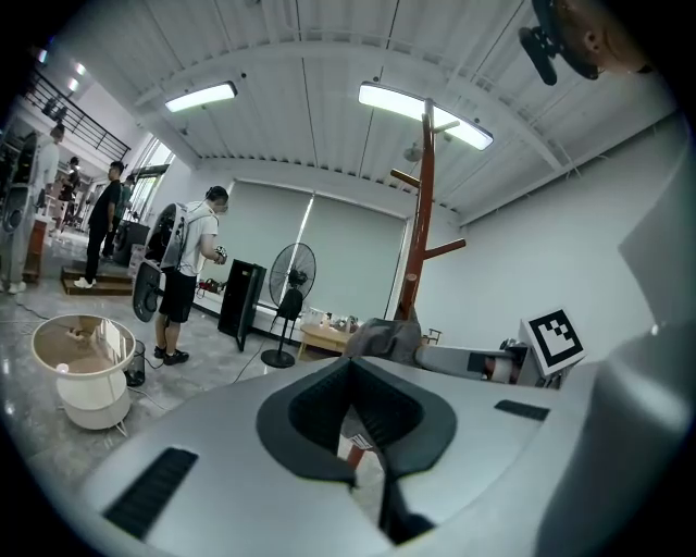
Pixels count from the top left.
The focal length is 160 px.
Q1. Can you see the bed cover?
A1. nope

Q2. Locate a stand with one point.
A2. (419,251)

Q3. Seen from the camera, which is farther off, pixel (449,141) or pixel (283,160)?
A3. pixel (283,160)

